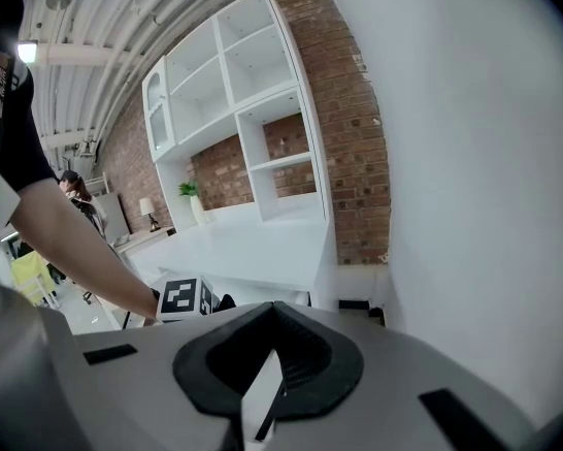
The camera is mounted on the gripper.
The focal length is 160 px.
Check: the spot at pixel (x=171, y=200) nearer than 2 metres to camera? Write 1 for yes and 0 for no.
1

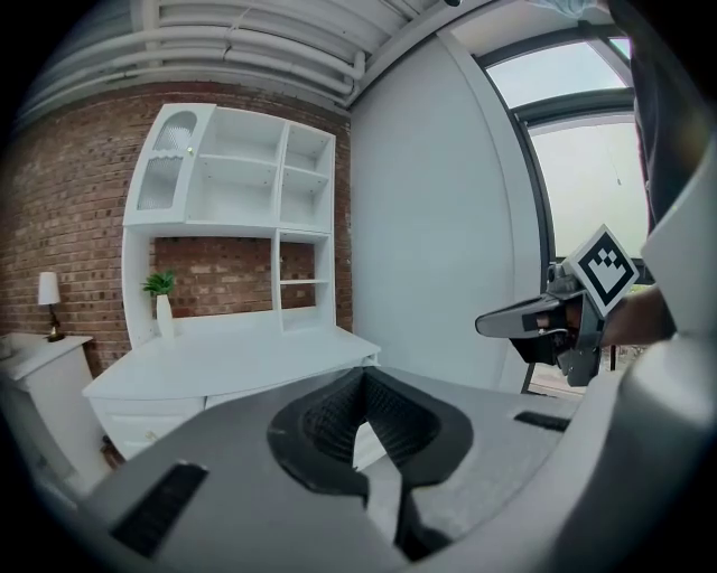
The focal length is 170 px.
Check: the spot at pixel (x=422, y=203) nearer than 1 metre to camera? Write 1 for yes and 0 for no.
1

